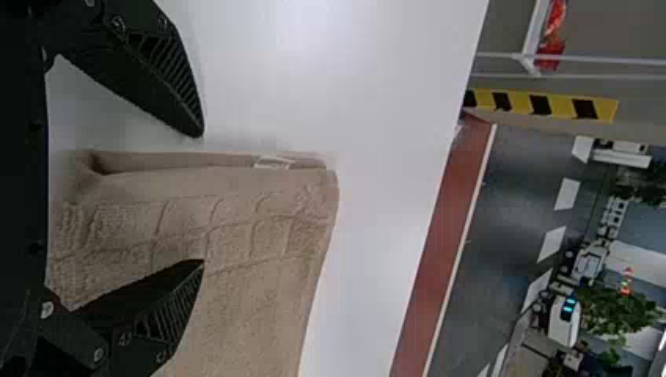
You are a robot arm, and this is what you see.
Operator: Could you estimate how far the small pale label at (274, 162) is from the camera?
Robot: 22 cm
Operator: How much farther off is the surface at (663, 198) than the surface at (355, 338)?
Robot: 990 cm
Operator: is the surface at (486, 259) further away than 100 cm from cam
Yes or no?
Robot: Yes
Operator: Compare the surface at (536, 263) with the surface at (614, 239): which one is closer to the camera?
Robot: The surface at (536, 263)
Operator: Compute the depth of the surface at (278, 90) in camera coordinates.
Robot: 21 cm
